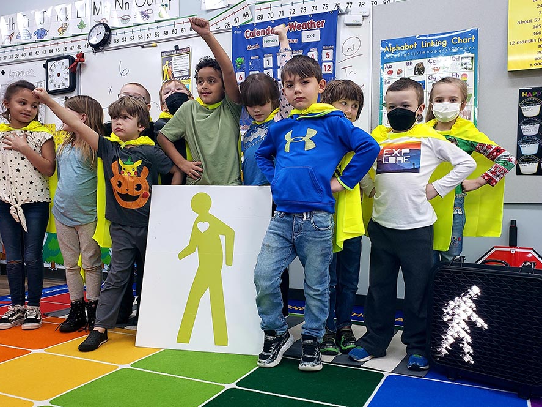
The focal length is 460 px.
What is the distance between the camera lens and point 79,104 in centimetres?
222

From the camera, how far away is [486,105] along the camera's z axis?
250 cm

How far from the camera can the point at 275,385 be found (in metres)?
1.53

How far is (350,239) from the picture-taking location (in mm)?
1941

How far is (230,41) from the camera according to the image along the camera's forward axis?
3142mm

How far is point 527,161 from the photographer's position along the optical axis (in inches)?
95.7

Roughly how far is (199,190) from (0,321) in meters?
1.28

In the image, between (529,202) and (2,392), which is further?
(529,202)

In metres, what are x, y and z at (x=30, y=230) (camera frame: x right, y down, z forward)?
(-1.21, 0.14, 2.33)

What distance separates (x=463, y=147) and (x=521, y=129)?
705mm

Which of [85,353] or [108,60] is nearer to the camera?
[85,353]

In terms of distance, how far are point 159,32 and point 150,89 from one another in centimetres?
43

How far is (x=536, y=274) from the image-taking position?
1.45 metres

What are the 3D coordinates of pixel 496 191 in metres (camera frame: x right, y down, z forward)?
(1.01, -0.05, 2.02)

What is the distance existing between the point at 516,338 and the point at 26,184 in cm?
225

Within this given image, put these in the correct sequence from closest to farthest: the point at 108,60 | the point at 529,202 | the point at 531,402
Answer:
the point at 531,402
the point at 529,202
the point at 108,60

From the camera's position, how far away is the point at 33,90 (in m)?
2.14

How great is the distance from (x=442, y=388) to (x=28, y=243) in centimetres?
202

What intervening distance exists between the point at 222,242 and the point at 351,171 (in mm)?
622

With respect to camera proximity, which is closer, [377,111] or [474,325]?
[474,325]

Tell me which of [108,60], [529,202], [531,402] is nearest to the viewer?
[531,402]

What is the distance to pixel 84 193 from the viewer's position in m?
2.18

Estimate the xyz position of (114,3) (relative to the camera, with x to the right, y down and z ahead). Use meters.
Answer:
(-1.22, -1.56, 3.59)
